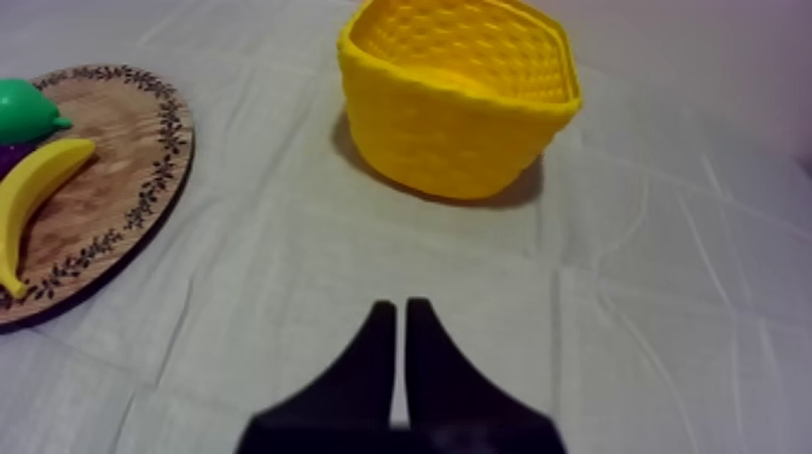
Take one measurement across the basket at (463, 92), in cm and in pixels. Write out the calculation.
Physical size ≈ 16.6 cm
Opposite edges: (347, 99), (580, 99)
Size in pixels = 580 − 347 = 233 px
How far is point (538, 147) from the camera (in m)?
0.331
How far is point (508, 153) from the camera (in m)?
0.326
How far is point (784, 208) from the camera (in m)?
0.518
